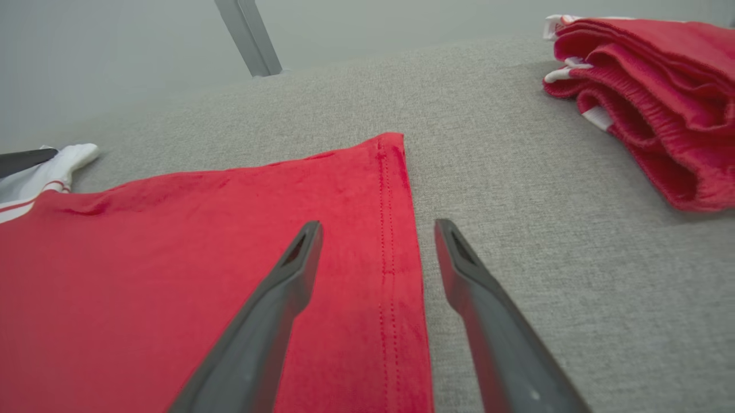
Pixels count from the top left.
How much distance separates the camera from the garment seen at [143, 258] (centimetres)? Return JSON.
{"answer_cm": 16.6}

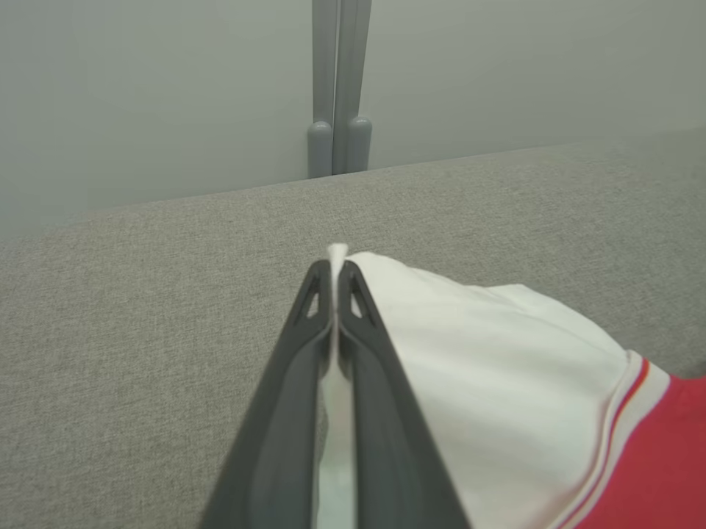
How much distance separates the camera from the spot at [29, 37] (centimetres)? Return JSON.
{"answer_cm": 34.2}

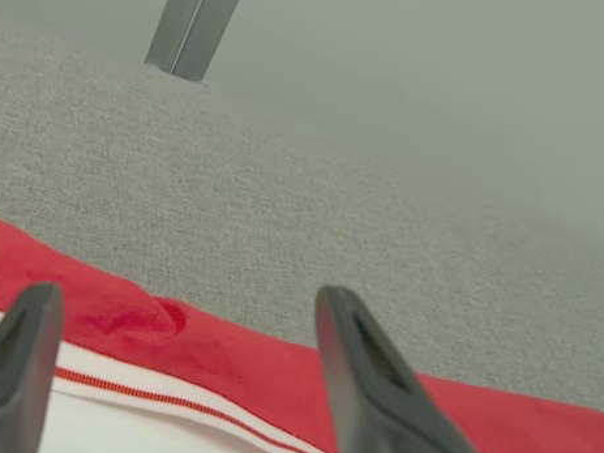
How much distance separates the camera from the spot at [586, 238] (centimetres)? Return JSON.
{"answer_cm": 55.5}

